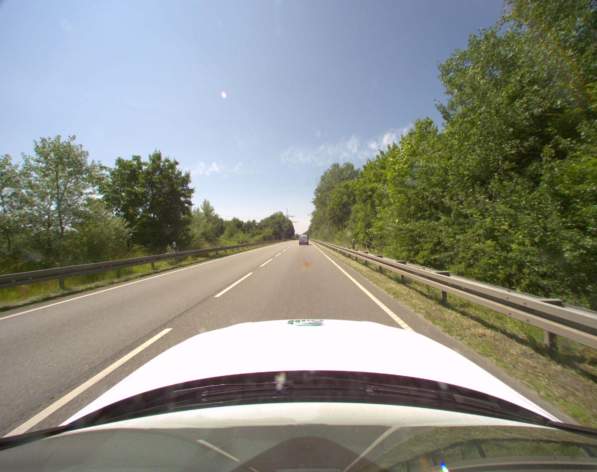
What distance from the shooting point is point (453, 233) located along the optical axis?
682cm

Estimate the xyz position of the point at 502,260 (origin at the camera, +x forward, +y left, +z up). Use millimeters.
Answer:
(5754, -5155, -661)

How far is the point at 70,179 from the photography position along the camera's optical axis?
11.1 meters

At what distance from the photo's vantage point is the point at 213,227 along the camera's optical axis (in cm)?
3098

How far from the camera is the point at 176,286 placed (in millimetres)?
7124

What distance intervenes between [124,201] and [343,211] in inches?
1157

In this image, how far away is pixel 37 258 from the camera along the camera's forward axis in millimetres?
9987

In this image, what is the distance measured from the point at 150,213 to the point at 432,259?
20.8 m

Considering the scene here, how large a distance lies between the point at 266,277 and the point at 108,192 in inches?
680

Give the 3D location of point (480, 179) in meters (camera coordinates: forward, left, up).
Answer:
(8.11, -6.44, 1.97)

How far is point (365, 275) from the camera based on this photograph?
814 centimetres

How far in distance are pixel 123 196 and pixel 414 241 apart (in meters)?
18.3

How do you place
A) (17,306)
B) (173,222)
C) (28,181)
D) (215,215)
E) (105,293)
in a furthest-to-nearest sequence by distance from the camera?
(215,215), (173,222), (28,181), (105,293), (17,306)

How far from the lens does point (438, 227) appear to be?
774 cm

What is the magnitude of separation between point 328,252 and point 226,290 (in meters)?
14.6

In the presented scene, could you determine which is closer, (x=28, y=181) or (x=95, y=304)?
(x=95, y=304)

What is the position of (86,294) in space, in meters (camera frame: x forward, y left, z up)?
(6.28, 6.08, -1.66)

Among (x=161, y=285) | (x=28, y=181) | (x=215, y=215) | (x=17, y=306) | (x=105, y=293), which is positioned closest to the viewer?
(x=17, y=306)

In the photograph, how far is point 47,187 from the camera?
1063cm

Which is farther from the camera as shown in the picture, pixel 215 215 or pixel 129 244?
pixel 215 215

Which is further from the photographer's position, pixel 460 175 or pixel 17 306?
pixel 460 175

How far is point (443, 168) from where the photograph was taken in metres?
7.65

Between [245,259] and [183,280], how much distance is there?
301 inches
